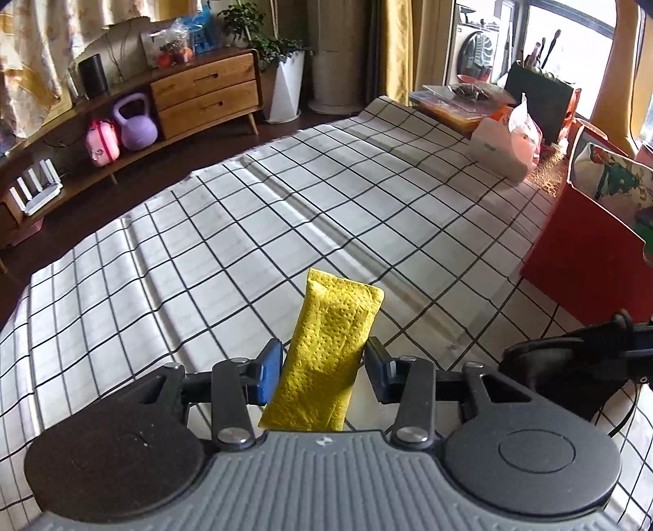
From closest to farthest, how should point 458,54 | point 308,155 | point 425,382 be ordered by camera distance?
point 425,382
point 308,155
point 458,54

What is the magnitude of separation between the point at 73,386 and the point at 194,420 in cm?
12.1

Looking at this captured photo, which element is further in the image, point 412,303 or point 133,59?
point 133,59

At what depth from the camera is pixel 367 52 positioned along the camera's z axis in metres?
1.288

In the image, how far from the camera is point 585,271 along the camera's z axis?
0.602 ft

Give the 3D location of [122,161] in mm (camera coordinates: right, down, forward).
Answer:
(-878, -481, 1062)

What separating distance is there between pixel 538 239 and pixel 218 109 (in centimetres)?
137.4

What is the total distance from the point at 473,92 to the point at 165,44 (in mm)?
1244

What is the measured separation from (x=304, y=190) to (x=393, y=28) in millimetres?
1358

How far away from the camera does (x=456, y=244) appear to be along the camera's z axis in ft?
0.869

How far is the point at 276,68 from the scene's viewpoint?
1.199m

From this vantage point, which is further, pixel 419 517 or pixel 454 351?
pixel 454 351

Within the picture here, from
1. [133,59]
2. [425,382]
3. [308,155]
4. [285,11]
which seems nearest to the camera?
[425,382]

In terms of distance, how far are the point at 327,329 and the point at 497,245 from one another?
0.217m

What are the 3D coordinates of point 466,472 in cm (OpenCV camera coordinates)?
(2.7, 3.8, 4.3)

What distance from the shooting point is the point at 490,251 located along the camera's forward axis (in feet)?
0.846

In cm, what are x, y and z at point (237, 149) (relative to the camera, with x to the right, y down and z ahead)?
(-40.0, -56.9, 130.9)

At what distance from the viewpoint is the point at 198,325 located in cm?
21.6

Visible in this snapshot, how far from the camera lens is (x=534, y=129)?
0.315 metres

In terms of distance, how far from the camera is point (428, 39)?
117.4cm

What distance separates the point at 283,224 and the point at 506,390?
244mm

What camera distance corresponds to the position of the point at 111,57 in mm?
916

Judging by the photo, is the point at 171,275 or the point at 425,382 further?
the point at 171,275
